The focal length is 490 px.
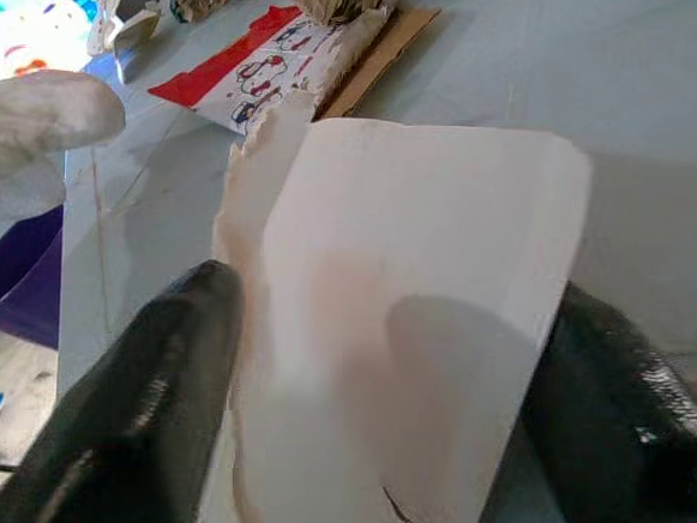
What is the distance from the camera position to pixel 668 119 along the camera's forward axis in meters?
0.119

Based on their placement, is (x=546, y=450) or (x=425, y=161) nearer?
(x=546, y=450)

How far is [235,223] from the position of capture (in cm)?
14.9

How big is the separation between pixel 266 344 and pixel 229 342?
24 millimetres

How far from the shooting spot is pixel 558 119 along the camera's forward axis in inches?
5.46

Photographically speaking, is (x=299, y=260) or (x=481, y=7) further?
(x=481, y=7)

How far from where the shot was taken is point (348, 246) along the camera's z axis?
118mm

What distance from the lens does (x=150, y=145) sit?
1.026 ft

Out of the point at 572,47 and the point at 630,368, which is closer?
the point at 630,368

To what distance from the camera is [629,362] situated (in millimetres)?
66

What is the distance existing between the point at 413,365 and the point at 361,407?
1.3cm

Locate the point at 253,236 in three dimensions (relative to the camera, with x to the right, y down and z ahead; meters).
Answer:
(-0.028, -0.007, 0.142)

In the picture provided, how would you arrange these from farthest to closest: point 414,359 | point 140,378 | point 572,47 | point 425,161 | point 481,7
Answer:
point 481,7, point 572,47, point 425,161, point 414,359, point 140,378

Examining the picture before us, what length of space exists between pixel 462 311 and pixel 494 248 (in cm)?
1.3

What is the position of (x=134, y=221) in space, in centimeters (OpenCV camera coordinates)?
(-11.4, -2.1, 26.0)

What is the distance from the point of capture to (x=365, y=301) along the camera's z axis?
105mm

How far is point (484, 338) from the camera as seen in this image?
8.2cm

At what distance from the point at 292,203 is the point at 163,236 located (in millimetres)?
114

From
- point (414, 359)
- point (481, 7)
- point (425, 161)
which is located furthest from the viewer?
point (481, 7)

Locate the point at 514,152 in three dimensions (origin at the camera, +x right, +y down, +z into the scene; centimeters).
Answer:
(3.5, -2.3, 10.3)

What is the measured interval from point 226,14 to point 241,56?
0.150 metres

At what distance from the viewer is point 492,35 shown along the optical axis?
183mm
